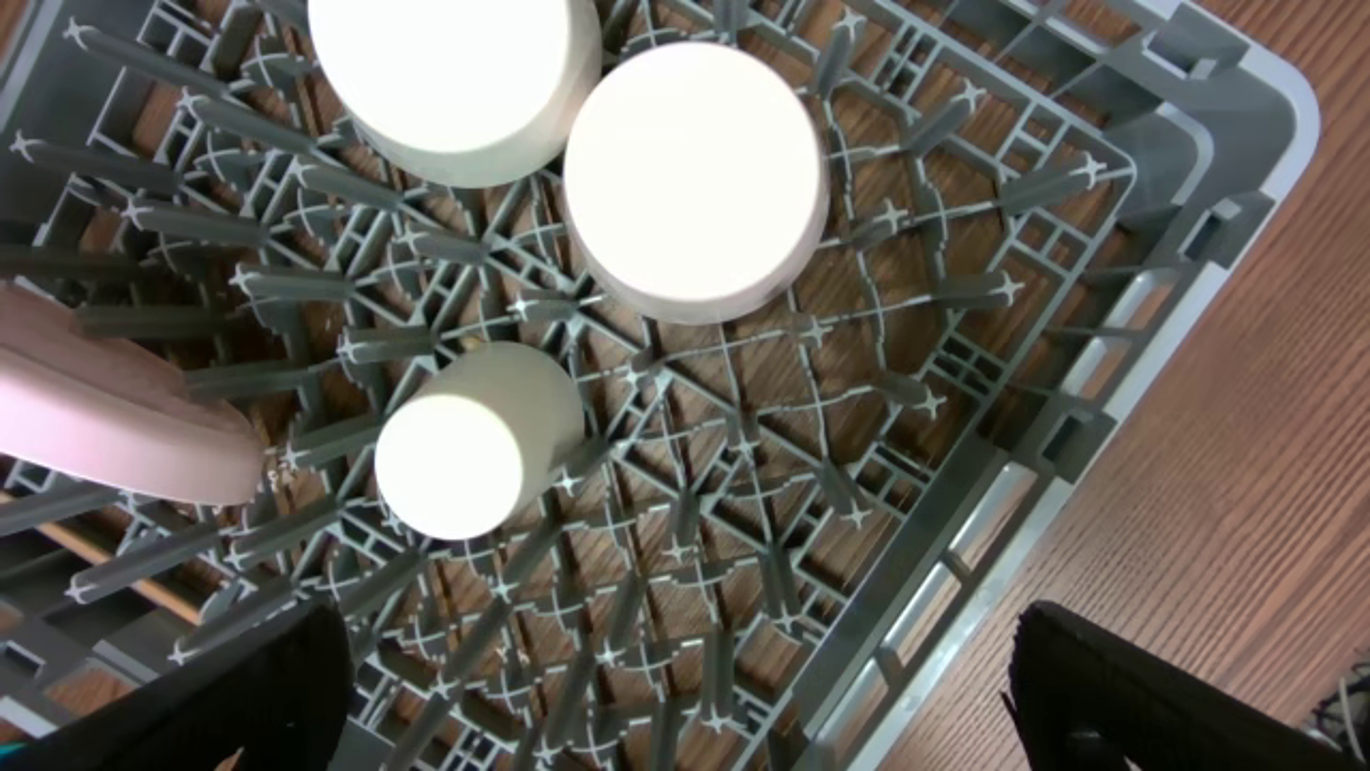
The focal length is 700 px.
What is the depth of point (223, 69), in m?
0.349
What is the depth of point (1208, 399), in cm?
35.2
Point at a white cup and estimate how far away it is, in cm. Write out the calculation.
Position in the image: (478, 437)
Opposite edges: (426, 384), (532, 499)
Size in the image = √((532 − 426)² + (499 − 384)²) = 156 px
Physical size ≈ 5.9 cm
Depth = focal length × physical size / size in the image = 700 × 5.9 / 156 = 26.5 cm
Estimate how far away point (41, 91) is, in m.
0.316
